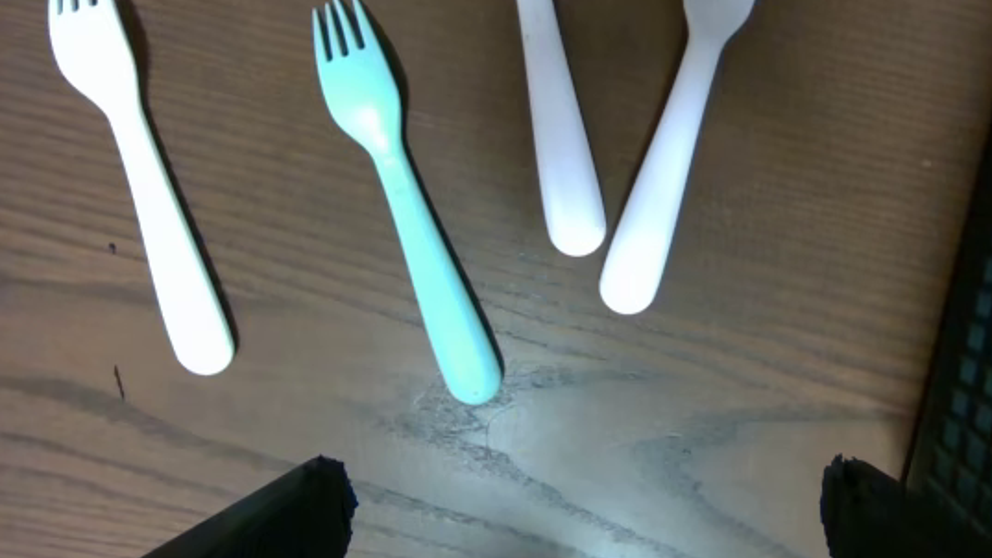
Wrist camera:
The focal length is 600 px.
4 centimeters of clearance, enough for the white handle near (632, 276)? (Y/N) Y
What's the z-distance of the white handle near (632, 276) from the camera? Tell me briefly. Depth: 22.9 centimeters.
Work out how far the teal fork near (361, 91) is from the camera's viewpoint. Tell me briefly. 21.3 centimeters from the camera.
